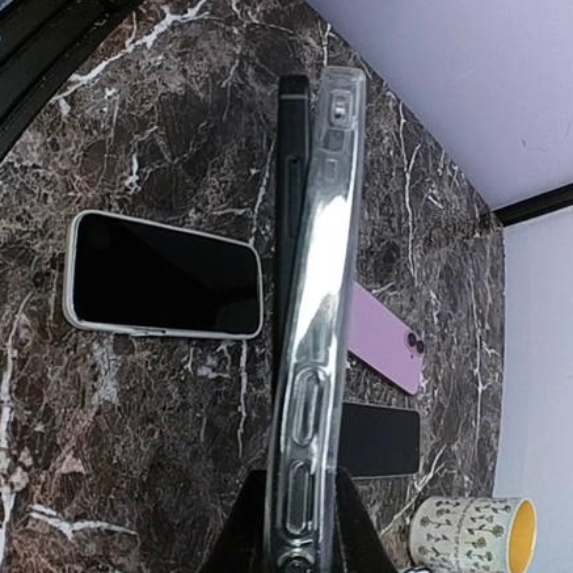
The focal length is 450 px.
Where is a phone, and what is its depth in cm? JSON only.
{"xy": [140, 277], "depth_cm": 27.8}
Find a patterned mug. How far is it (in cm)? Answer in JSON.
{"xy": [458, 534], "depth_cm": 36.5}
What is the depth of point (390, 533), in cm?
39.2
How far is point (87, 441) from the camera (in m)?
0.237
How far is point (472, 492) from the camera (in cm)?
51.8
